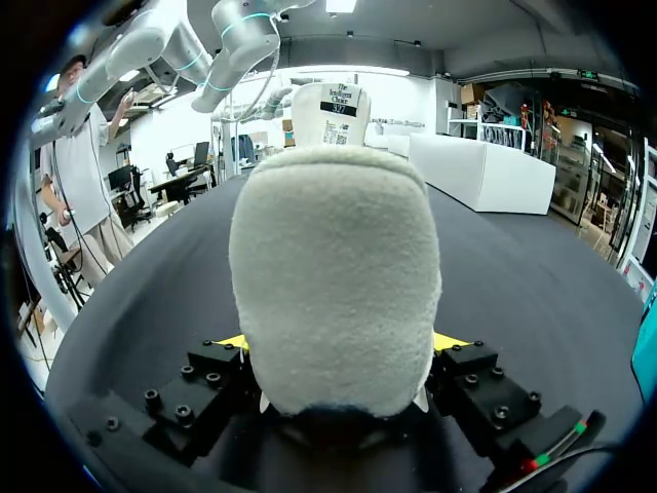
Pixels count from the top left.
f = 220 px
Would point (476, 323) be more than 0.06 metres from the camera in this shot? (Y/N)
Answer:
Y
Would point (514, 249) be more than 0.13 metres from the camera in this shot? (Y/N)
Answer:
Y
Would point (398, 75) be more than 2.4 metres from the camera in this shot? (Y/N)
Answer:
Y
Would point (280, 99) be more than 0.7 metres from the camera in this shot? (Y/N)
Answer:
Y
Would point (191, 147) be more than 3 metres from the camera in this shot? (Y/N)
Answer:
Y
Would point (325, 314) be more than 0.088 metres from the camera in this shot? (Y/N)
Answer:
N
